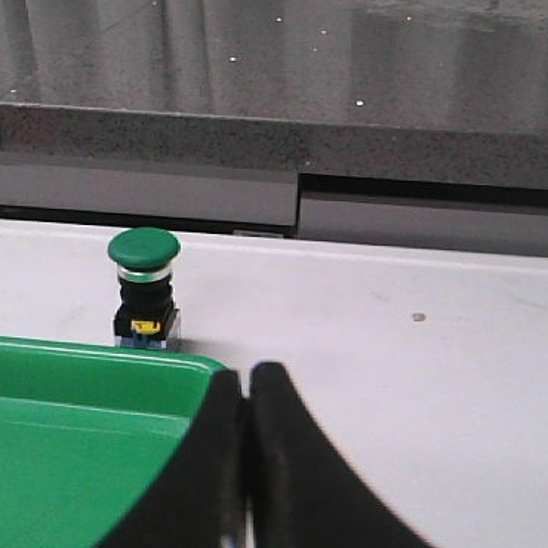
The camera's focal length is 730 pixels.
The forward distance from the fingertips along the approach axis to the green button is 25.9 centimetres.
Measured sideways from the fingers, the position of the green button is 5.7 centimetres left.
